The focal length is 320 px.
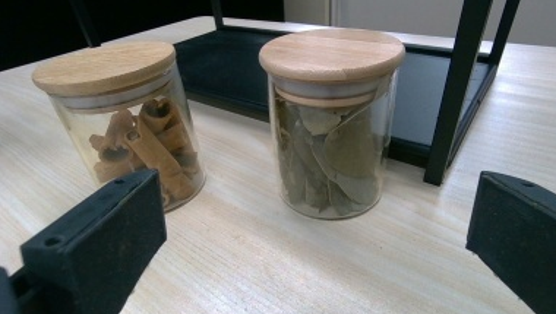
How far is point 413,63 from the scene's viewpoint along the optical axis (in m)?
0.323

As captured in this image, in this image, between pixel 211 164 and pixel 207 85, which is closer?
pixel 211 164

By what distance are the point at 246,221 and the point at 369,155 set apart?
0.072 metres

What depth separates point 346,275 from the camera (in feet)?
0.452

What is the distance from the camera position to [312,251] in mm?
149

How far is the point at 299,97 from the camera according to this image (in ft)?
0.417

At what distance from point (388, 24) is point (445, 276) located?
166.4 centimetres

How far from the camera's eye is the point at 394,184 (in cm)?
18.5

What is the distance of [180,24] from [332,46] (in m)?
0.583

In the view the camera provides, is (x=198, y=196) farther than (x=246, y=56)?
No

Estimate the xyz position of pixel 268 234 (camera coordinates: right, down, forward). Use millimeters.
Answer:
(-5, 39, 160)

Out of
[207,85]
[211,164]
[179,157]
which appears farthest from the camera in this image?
[207,85]

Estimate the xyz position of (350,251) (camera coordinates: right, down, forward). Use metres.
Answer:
(0.034, 0.044, 0.148)

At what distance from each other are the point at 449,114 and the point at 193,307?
14.5 cm

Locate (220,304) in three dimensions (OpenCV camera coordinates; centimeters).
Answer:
(-2.4, 6.1, 13.1)

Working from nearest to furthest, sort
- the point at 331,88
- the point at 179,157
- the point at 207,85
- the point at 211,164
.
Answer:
the point at 331,88 < the point at 179,157 < the point at 211,164 < the point at 207,85

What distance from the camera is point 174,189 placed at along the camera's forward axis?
172mm

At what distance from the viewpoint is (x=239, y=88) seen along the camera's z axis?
0.293 meters

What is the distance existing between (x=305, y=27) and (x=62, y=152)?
1.462 feet

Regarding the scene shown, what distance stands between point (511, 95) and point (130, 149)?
0.301 m

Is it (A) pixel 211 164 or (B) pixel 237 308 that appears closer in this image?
(B) pixel 237 308

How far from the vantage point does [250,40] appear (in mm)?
442

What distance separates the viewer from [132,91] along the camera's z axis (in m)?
0.132
